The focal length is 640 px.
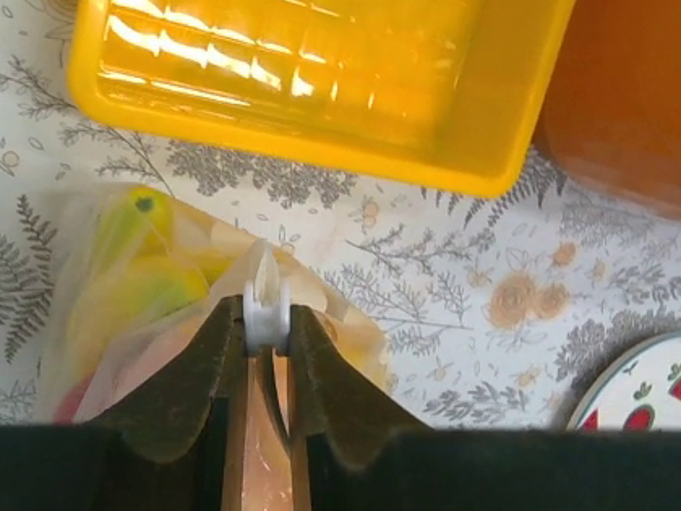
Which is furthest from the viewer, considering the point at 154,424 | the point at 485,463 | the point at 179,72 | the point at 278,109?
the point at 278,109

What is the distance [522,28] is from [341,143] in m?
0.129

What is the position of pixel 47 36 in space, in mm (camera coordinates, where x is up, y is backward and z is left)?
(104, -285, 138)

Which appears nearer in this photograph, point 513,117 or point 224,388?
point 224,388

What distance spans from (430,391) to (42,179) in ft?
1.027

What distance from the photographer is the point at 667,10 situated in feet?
1.107

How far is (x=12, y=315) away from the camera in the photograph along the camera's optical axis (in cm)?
31.8

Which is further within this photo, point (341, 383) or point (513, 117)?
point (513, 117)

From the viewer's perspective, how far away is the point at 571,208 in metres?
0.492

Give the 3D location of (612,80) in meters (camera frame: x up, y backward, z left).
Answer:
(0.097, -0.365, -0.149)

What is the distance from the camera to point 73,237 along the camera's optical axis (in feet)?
1.048

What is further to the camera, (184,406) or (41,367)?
(41,367)

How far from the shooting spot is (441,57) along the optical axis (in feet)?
1.283

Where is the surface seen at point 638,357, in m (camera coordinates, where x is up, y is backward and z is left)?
(-0.087, -0.576, -0.254)

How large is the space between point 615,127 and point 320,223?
17.4 centimetres

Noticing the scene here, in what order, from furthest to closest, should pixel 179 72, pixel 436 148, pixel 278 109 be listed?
pixel 436 148, pixel 278 109, pixel 179 72

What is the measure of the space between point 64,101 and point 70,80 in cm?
6.1

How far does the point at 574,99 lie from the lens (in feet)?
1.280

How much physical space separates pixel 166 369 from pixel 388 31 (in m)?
0.313

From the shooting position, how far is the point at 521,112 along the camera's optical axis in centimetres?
35.9

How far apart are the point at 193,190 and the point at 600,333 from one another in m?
0.379

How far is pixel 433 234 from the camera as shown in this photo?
0.436m

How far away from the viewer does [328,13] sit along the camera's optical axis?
348mm
